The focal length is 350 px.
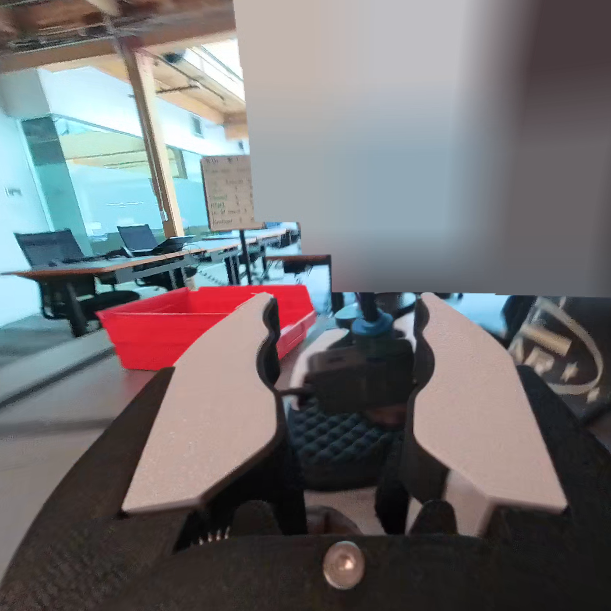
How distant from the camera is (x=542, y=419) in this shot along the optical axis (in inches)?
2.69

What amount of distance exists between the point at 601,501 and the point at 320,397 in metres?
0.15

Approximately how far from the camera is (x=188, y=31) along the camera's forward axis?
4.28 m

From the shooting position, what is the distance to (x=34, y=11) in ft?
15.06

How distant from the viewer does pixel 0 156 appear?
4.96 metres

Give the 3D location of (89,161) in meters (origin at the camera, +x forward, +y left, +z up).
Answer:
(5.476, 2.915, 1.955)

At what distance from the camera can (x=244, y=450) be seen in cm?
7.0

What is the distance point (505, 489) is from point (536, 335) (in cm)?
22.4

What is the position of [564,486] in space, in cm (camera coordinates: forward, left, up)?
(5.6, -4.7, -3.3)

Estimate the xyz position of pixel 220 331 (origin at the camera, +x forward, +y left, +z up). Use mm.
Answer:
(108, 24, -8)

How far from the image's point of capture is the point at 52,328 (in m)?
4.25

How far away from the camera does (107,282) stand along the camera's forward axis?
8.444 feet

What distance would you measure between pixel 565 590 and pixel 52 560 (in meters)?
0.07

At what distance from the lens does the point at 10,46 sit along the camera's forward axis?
478.2cm

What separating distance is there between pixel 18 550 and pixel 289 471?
270 mm

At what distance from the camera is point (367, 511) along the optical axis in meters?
0.26
